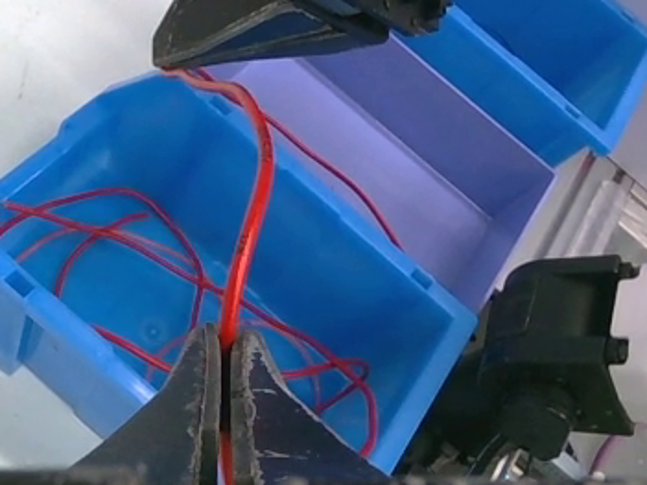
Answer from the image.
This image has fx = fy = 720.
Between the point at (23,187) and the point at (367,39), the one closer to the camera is the point at (367,39).
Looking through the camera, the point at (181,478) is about 2.9 inches away.
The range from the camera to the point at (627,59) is 22.7 inches.
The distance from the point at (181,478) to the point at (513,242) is 17.0 inches.
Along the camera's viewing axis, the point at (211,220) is 16.9 inches out.
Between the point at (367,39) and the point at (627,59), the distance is 15.6 inches.
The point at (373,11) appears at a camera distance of 8.9 inches.
